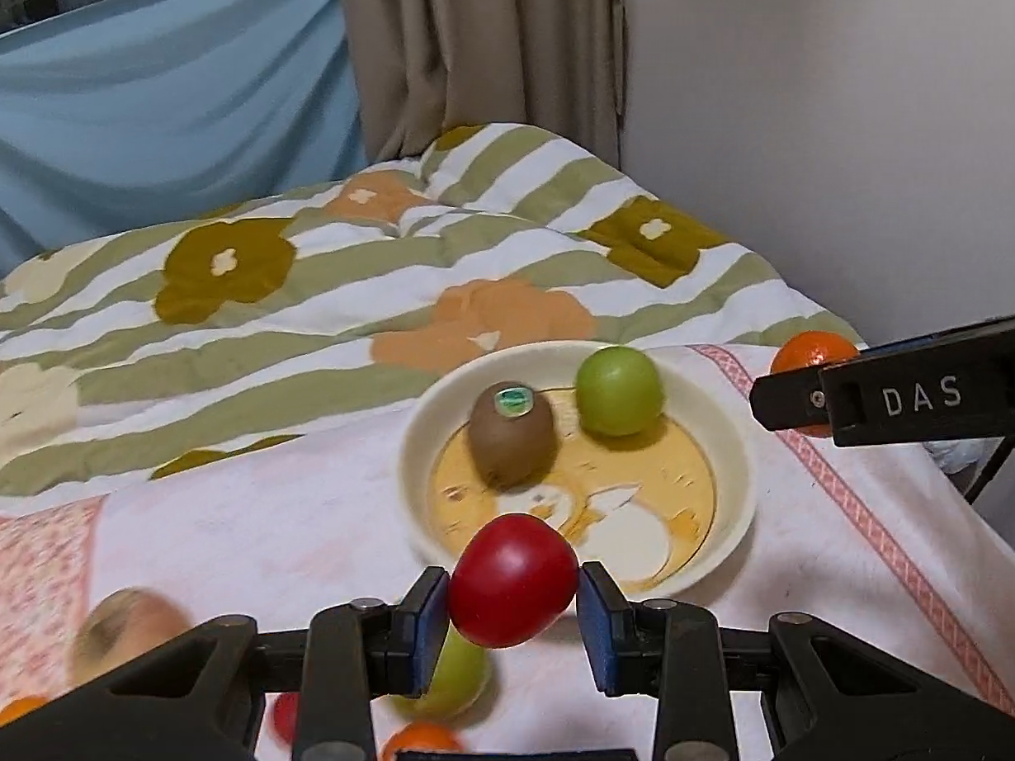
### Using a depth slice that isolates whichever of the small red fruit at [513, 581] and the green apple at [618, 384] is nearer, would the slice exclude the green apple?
yes

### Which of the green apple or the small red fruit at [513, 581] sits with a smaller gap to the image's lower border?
the small red fruit

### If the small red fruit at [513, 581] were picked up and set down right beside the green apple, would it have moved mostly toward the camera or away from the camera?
away from the camera

